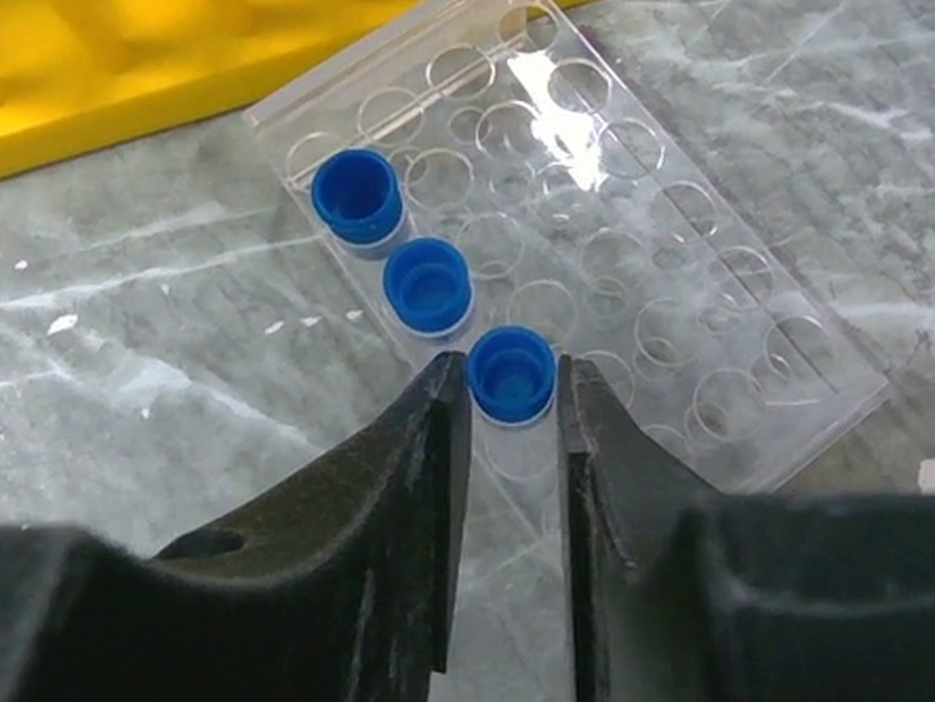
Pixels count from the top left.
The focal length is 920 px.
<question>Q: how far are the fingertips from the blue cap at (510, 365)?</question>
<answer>2 cm</answer>
